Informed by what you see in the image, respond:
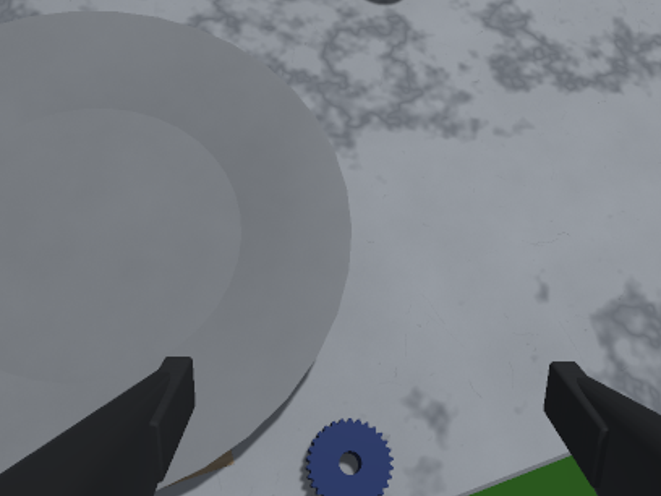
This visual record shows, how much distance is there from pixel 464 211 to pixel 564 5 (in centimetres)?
18.1

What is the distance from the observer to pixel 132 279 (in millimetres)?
283

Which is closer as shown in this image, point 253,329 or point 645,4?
point 253,329

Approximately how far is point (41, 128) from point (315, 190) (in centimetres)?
15.0

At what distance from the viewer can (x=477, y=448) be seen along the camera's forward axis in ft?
0.889

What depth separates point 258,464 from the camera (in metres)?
0.259

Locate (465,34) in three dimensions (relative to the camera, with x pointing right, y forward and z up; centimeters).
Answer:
(8.7, 37.7, 13.6)

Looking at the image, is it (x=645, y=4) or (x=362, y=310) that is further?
(x=645, y=4)

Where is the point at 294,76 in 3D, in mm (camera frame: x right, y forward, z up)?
(-22, 349, 101)

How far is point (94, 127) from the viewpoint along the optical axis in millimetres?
316

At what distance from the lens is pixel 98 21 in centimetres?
32.9

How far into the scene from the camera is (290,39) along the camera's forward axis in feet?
1.184

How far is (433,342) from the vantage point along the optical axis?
29.0 centimetres

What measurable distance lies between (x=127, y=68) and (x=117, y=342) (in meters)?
0.154

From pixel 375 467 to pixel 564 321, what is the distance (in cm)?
12.8

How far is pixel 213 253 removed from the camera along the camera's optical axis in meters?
0.293
